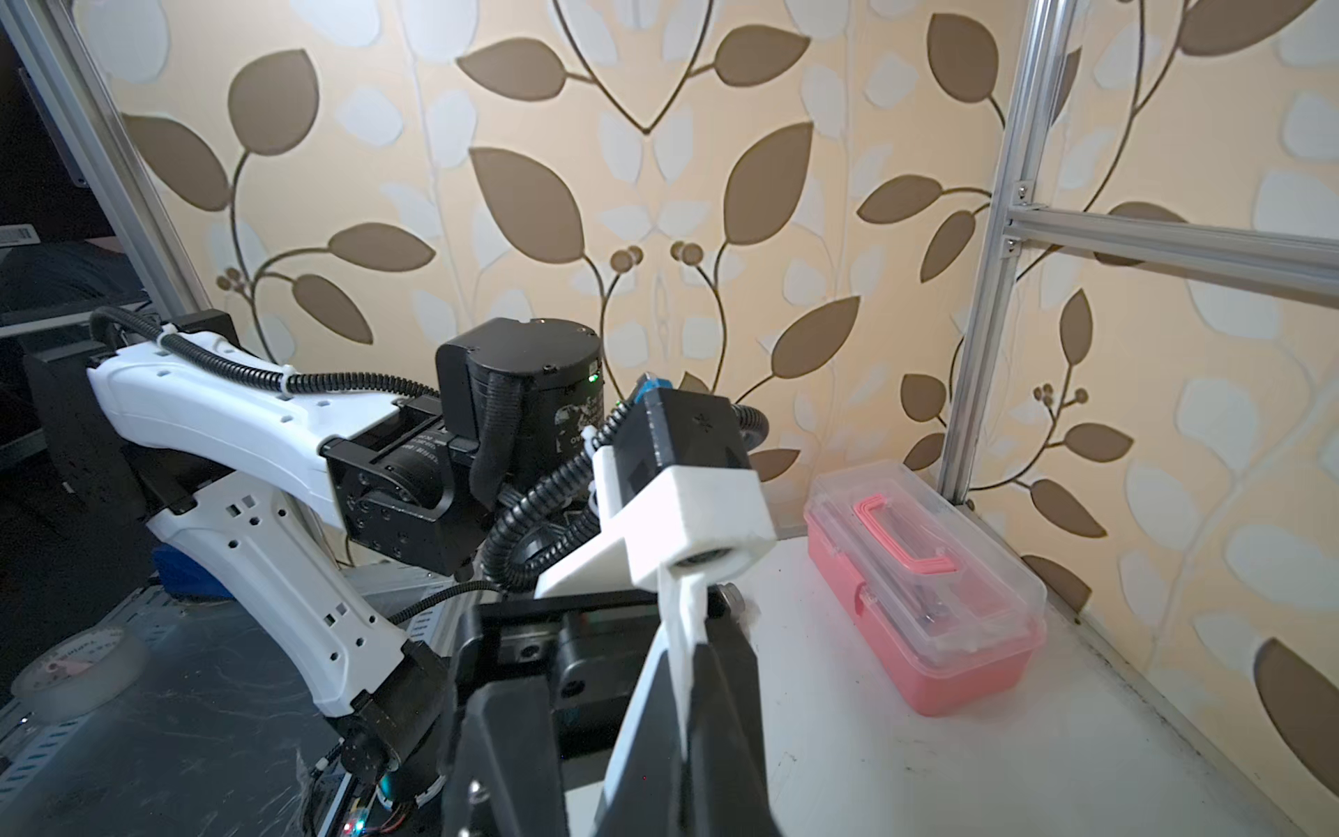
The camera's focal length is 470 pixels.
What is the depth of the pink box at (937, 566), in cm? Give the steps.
Physical size ≈ 17.8 cm
Edge pixels: (854, 622), (986, 534)
Apparent size = √((986 - 854)² + (622 - 534)²) = 159 px
Distance = focal length · physical size / apparent size = 470 · 17.8 / 159 = 52.6 cm
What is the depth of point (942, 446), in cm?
78.5
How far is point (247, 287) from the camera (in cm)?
56.0
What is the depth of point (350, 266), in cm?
56.4
